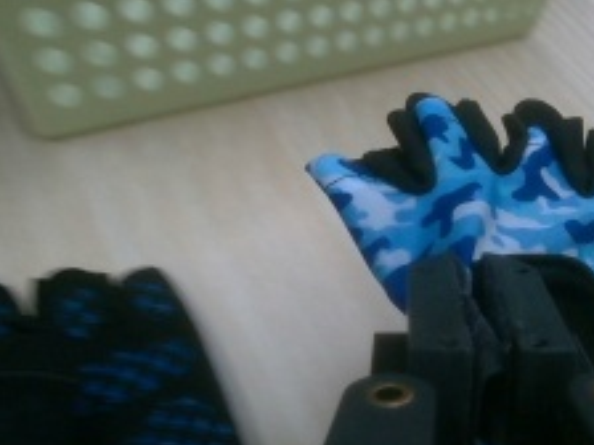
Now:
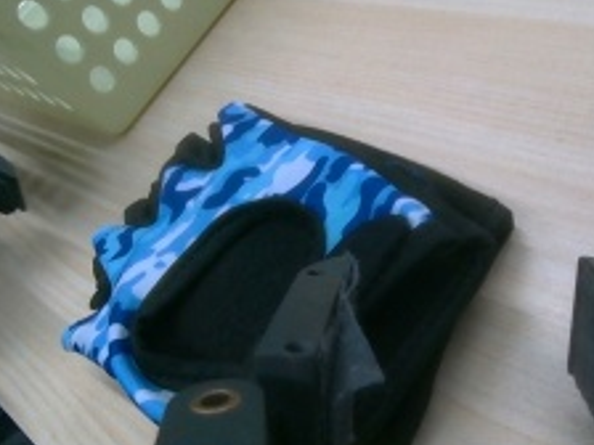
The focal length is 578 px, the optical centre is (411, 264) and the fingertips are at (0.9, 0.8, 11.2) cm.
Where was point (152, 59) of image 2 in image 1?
[128, 104]
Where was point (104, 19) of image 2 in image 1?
[108, 57]
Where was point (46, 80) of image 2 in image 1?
[10, 70]
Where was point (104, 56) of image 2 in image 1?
[84, 81]
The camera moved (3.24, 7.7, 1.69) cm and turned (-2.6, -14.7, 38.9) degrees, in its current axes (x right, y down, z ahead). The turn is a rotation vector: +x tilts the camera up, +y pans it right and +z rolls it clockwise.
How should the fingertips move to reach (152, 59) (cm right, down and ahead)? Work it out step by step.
Match in image 1: (128, 104)
Lens distortion: small
Without the rotation = (128, 104) rotated by (2.6, 14.7, -38.9) degrees = (243, 243)
Shift in y = 243 − 59 = 184 px
Pixels from centre = 243 − 264 = -21 px
Depth = (focal length × move down − pixels from centre × move ahead) / shift = (578 × 7.7 − (-21) × 1.69) / 184 = (4450.6 − (-35.49)) / 184 = 4486.09 / 184 = 24.4 cm
Right of the camera = (x − centre x) × depth / focal length = (152 − 411) × 24.4 / 578 = -10.9 cm
Down from the camera = (y − centre y) × depth / focal length = (59 − 264) × 24.4 / 578 = -8.7 cm
Offset = (right, down, depth) − fingertips = (-10.9, -8.7, 24.4) − (0.9, 0.8, 11.2) = (-11.8, -9.5, 13.2) cm
Between the fingers? no
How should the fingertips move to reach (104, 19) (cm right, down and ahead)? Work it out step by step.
Match in image 1: (108, 57)
Lens distortion: small
Without the rotation = (108, 57) rotated by (2.6, 14.7, -38.9) degrees = (205, 222)
Shift in y = 222 − 19 = 203 px
Pixels from centre = 222 − 264 = -42 px
Depth = (focal length × move down − pixels from centre × move ahead) / shift = (578 × 7.7 − (-42) × 1.69) / 203 = (4450.6 − (-70.98)) / 203 = 4521.58 / 203 = 22.3 cm
Right of the camera ≈ -12.0 cm
Down from the camera ≈ -9.5 cm
Offset = (right, down, depth) − fingertips = (-12.0, -9.5, 22.3) − (0.9, 0.8, 11.2) = (-12.9, -10.3, 11.1) cm
Between the fingers? no
